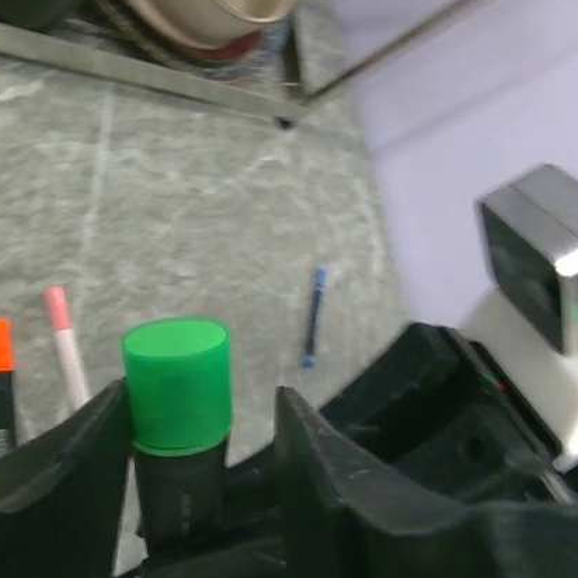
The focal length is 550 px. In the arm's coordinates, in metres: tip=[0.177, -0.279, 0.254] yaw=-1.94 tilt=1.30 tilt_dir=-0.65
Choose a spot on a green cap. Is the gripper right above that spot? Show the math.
Green cap: pixel (177, 372)
Going straight down, the gripper lands at: (206, 397)
Error right in the picture ≈ -0.019 m
Error up in the picture ≈ 0.001 m
Picture right, in the arm's axes = (cos(yaw), sin(yaw)) = (cos(-1.94), sin(-1.94)) = (-0.361, -0.933)
Picture up, in the arm's axes = (-sin(yaw), cos(yaw)) = (0.933, -0.361)
Move = error right × picture right + error up × picture up = -0.019 × (-0.361, -0.933) + 0.001 × (0.933, -0.361) = (0.008, 0.017) m
New position = tip + move = (0.177, -0.279) + (0.008, 0.017) = (0.185, -0.262) m
Length of the move = √(0.008² + 0.017²) = 0.019 m
Lined up (within 0.02 m)? 0.019 < 0.02, so yes
